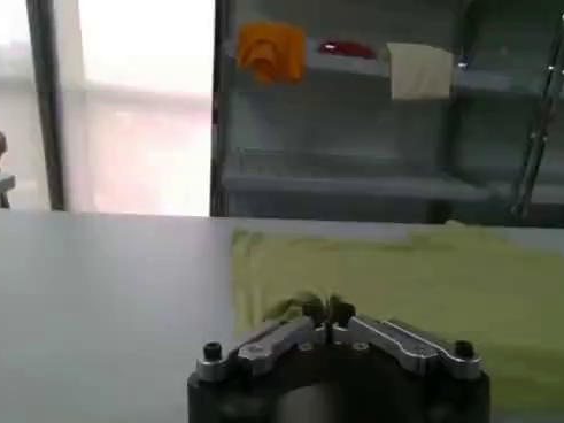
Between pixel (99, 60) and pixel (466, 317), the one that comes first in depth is pixel (466, 317).
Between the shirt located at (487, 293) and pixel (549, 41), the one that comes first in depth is the shirt located at (487, 293).
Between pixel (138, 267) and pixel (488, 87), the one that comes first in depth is pixel (138, 267).
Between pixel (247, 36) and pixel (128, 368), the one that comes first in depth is pixel (128, 368).
